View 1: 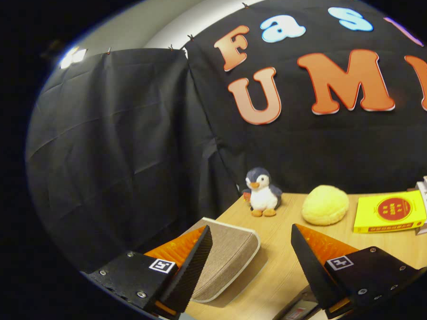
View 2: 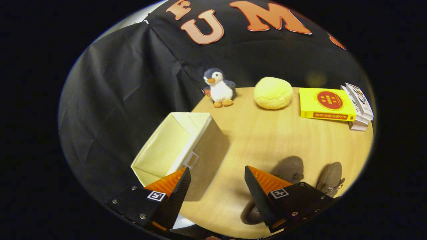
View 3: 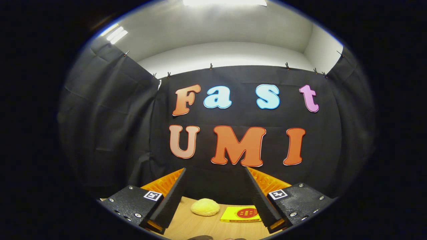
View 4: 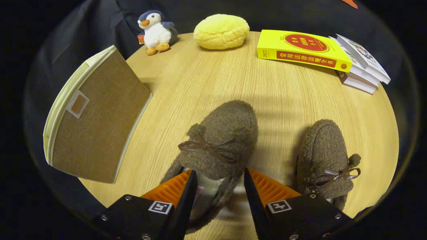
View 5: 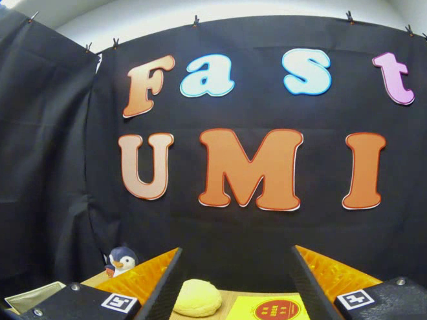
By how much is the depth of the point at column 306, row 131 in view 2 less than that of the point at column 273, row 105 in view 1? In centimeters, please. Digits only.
36.7
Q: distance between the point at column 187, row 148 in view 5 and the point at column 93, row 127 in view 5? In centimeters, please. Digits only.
58.6
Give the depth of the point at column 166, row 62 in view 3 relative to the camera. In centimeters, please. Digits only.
159.5
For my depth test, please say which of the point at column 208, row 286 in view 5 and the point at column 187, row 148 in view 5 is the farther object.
point at column 187, row 148 in view 5
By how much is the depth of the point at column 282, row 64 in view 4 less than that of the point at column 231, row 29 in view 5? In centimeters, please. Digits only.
47.2
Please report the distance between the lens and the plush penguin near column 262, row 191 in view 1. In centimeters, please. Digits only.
58.4
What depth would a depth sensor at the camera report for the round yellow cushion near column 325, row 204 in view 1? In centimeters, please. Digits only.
36.9
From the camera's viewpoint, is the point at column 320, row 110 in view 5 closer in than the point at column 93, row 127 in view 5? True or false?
True
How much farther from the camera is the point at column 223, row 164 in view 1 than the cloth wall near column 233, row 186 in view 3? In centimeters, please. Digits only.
40.9
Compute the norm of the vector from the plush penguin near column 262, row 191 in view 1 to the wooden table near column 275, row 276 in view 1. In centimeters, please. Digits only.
37.9
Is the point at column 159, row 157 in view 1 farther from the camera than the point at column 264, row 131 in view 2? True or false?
True
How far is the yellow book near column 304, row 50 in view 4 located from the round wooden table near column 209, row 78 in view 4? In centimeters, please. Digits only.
26.2
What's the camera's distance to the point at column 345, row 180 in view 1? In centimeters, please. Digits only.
50.6
